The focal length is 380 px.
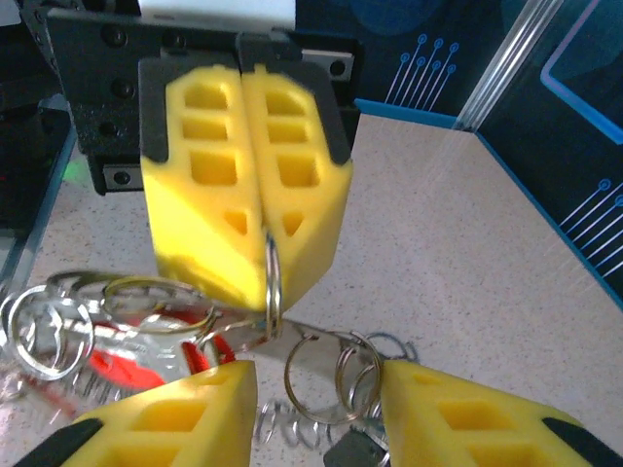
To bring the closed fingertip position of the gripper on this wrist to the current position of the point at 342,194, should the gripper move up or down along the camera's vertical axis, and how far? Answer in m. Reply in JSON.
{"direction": "up", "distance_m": 0.045}

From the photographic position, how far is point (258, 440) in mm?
282

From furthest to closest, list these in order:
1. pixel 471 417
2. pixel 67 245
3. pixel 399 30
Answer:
pixel 399 30 → pixel 67 245 → pixel 471 417

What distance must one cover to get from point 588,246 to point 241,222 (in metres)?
0.708

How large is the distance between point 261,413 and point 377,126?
21.59 inches

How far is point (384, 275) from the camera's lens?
17.29 inches

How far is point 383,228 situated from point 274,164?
419 millimetres

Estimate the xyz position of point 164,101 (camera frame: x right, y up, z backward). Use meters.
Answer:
(-0.037, 0.034, -0.094)

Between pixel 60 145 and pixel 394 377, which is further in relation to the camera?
pixel 60 145

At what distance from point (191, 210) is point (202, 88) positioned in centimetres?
3.9

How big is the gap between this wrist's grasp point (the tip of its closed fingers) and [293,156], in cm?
5.5

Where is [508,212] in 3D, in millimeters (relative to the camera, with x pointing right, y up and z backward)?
(322, 41, -623)

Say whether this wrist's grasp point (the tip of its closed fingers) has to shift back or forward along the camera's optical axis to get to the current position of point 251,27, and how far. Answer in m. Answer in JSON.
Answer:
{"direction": "forward", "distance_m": 0.043}

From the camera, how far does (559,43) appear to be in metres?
0.685

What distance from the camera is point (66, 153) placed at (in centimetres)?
42.2

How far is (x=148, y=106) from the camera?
0.092 meters

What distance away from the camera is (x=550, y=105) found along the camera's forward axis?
0.694m

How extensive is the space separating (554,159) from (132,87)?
75.3cm

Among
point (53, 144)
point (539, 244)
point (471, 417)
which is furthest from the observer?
point (539, 244)

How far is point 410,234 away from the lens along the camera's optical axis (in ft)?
1.657

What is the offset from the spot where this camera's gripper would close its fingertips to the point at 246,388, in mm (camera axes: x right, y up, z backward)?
(-16, 2, 10)

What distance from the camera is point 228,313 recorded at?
0.090 m

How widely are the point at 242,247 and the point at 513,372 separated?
1.356ft

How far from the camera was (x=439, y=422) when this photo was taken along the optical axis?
0.062 meters

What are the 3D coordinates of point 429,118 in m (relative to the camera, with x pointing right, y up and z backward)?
(0.254, 0.259, -0.825)

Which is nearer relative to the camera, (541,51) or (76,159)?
(76,159)

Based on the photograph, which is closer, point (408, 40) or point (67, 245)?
point (67, 245)
